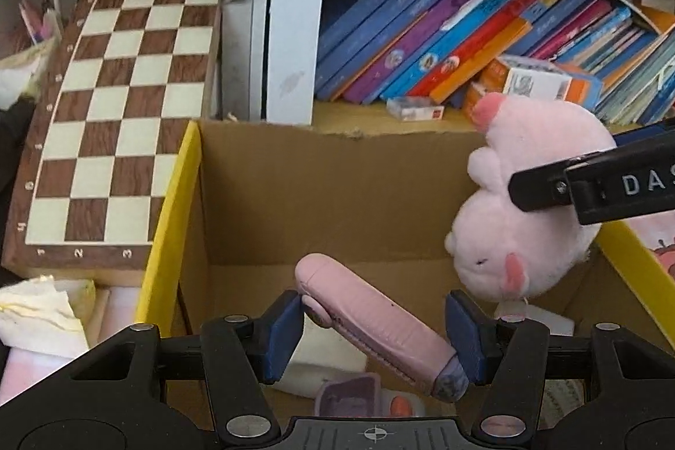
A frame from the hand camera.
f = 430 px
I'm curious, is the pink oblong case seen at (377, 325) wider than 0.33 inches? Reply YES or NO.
YES
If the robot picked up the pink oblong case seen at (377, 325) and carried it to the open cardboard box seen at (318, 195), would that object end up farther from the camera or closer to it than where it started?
farther
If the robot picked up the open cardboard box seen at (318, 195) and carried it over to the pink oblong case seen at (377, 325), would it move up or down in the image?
down
